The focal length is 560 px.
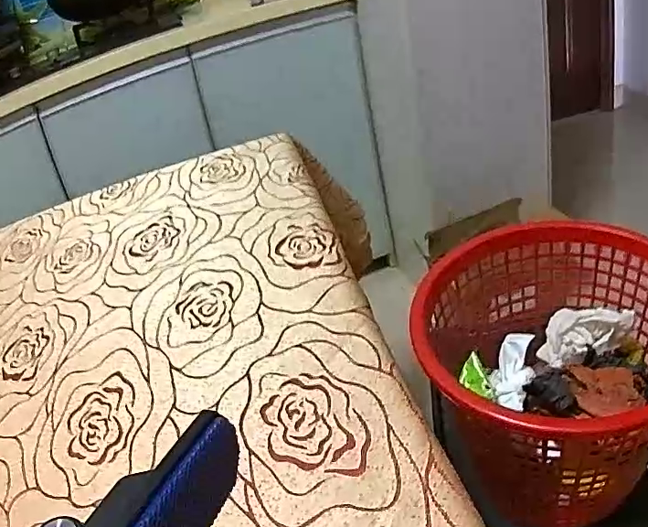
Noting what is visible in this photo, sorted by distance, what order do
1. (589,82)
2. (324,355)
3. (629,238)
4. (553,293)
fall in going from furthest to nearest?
(589,82), (553,293), (629,238), (324,355)

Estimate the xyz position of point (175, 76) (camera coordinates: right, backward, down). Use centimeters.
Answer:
(-33.8, -114.6, -39.3)

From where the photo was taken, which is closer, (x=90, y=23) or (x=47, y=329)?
(x=47, y=329)

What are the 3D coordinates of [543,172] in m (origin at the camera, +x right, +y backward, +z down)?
(0.508, -1.235, -0.216)

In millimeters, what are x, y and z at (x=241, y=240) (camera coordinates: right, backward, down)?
(-72, -489, -20)

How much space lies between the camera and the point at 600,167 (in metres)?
1.800

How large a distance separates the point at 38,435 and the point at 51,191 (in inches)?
37.95

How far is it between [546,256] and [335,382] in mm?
208

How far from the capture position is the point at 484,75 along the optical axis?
1.067 metres

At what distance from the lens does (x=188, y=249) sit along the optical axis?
498mm

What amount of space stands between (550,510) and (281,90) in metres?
1.077

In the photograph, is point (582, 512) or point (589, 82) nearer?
point (582, 512)

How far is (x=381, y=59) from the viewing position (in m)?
1.155

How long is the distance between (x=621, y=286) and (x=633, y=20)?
2.204 m

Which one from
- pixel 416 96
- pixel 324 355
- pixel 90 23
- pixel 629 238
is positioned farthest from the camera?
pixel 90 23

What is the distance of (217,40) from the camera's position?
1.140 meters

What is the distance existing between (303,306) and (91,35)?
1.247 metres

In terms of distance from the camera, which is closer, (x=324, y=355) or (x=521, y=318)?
(x=324, y=355)

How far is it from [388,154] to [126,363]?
3.397 feet

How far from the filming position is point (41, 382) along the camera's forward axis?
0.388m

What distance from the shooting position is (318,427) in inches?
11.71

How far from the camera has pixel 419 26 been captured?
0.983 metres

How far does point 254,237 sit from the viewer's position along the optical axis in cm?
48.7
